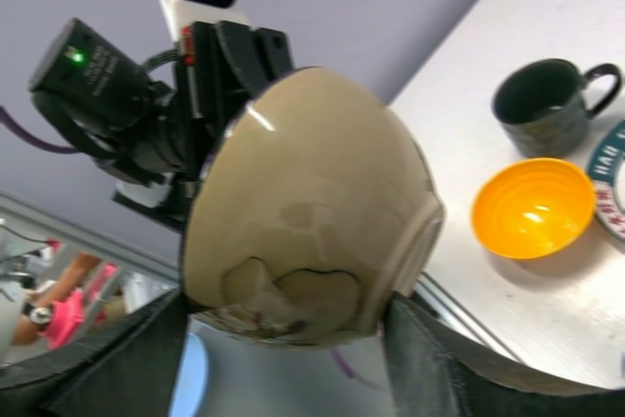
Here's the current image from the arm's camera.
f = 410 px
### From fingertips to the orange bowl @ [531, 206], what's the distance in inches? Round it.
18 inches.

